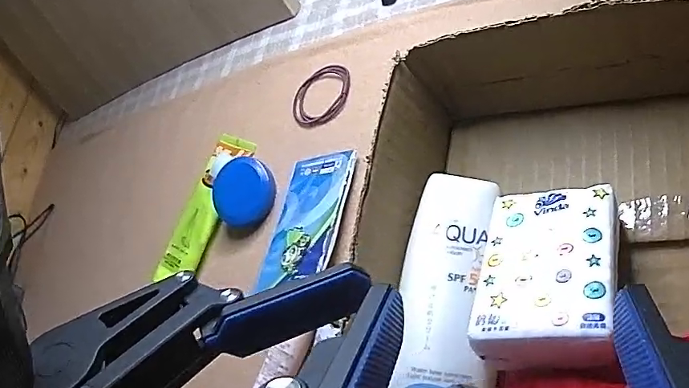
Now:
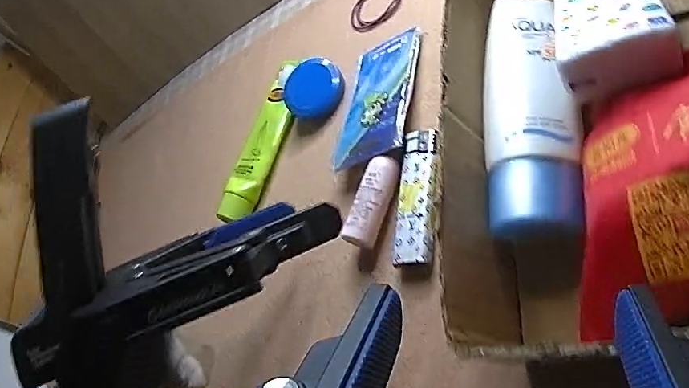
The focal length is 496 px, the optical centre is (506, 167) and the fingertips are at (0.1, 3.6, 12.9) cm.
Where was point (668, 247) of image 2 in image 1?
out of view
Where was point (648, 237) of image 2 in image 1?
out of view
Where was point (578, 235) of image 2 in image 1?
out of view
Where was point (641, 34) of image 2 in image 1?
[565, 337]
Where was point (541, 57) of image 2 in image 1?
[464, 285]
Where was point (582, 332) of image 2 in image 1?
out of view
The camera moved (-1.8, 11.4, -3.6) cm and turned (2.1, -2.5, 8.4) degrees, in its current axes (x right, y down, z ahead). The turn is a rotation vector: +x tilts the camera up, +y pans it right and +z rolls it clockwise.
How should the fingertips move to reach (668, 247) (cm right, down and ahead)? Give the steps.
In image 1: out of view, so can't triangulate
Estimated depth ~ 15.7 cm
Right of the camera ~ 5.4 cm
Down from the camera ~ 2.7 cm
From the fingertips = (right, down, depth) - fingertips = (5.4, 2.7, 15.7) - (0.1, 3.6, 12.9) = (5.3, -0.9, 2.8) cm
Between the fingers? no
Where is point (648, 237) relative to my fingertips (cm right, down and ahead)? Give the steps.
In image 1: out of view, so can't triangulate
Estimated depth ~ 16.2 cm
Right of the camera ~ 4.8 cm
Down from the camera ~ 2.4 cm
From the fingertips = (right, down, depth) - fingertips = (4.8, 2.4, 16.2) - (0.1, 3.6, 12.9) = (4.7, -1.2, 3.3) cm
Between the fingers? no
